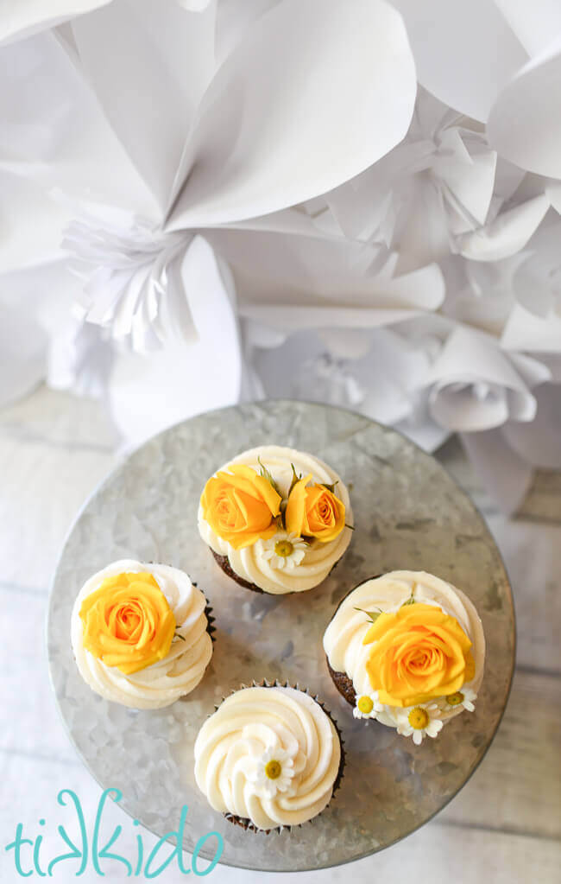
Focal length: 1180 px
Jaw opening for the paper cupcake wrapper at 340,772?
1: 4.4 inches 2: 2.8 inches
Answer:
2
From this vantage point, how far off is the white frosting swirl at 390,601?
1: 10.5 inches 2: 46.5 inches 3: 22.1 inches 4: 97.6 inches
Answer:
3
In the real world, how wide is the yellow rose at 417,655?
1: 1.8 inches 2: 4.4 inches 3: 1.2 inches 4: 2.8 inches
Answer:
1
